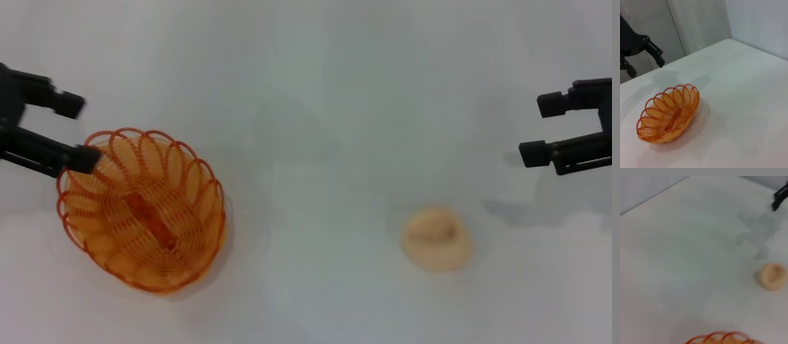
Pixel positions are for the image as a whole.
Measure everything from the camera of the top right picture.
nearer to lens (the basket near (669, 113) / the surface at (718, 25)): the basket near (669, 113)
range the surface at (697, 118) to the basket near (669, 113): 7.3 cm
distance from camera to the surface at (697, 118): 53.3 cm
